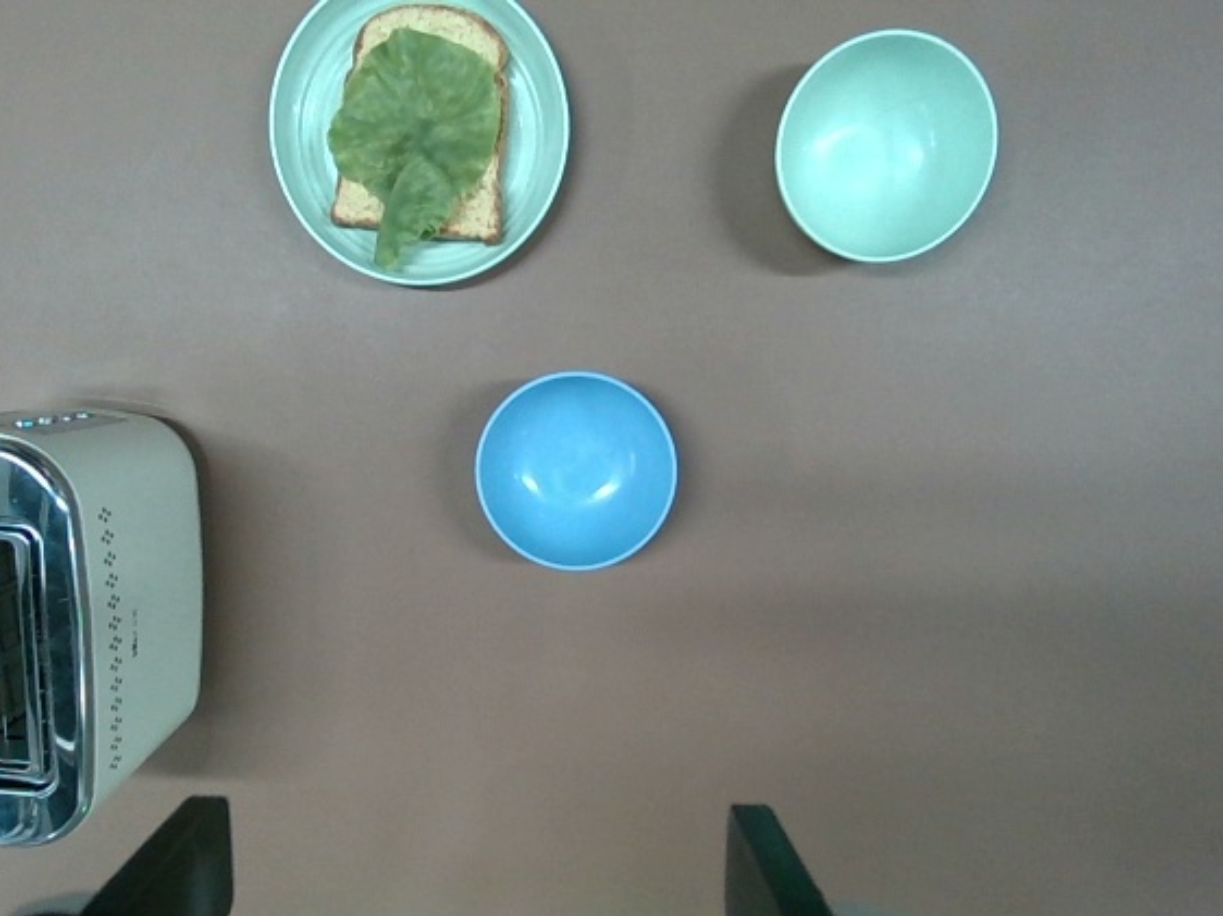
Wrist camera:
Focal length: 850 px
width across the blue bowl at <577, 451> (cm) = 13.7
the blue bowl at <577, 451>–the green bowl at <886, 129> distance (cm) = 29.5
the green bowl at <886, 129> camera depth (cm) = 55.1
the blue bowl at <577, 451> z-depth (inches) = 24.0
